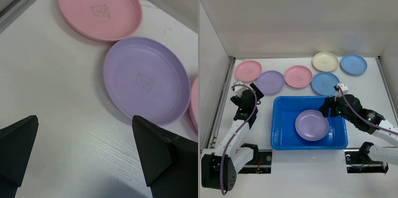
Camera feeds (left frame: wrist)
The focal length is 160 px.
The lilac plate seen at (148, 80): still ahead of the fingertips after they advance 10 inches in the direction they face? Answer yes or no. No
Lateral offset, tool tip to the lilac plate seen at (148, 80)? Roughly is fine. Right: 5 inches
